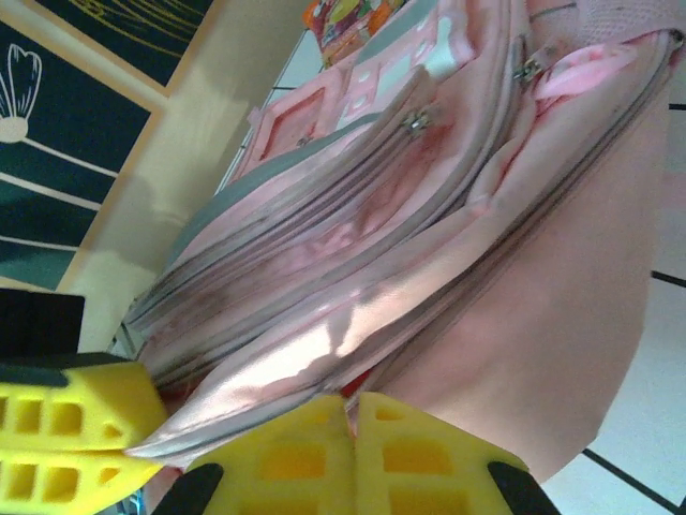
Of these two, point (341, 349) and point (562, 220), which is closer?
point (341, 349)

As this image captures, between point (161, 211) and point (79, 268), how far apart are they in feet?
0.485

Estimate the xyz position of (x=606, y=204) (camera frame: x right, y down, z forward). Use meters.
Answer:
(0.099, -0.022, 0.157)

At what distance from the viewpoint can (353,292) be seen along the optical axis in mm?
125

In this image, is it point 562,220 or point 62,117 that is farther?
point 62,117

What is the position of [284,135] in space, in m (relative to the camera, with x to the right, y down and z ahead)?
(-0.057, -0.124, 0.415)

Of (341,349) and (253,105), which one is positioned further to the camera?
(253,105)

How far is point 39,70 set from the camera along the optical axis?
1.772ft

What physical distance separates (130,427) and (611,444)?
22.1 centimetres

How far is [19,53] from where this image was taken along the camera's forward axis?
524mm

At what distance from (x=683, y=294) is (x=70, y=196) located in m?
0.697

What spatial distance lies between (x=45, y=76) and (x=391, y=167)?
0.586 metres

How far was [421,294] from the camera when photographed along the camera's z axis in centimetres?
12.8

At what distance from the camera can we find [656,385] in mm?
207

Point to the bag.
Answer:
(429, 161)

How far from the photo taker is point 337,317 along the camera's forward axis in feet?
0.406

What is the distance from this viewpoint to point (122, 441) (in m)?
0.138

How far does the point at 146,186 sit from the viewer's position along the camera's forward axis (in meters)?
0.658
